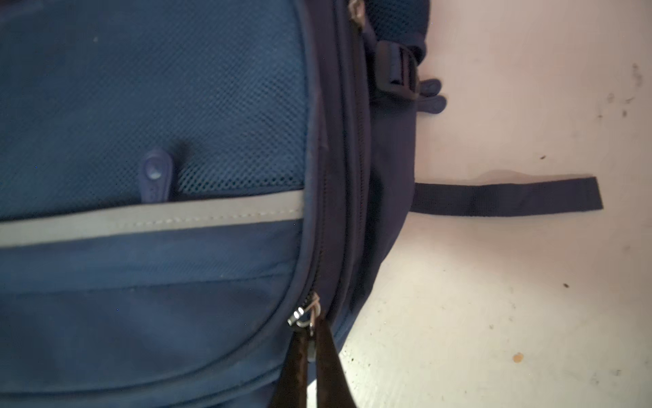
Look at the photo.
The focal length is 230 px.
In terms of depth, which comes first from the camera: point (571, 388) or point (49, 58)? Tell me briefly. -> That's point (49, 58).
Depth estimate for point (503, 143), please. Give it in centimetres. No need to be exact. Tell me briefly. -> Looks like 19 centimeters.
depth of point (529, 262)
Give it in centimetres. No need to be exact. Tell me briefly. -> 18 centimeters from the camera.
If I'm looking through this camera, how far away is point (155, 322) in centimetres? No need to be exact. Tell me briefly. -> About 8 centimeters from the camera.
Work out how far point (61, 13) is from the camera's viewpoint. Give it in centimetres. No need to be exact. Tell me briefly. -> Around 9 centimeters.
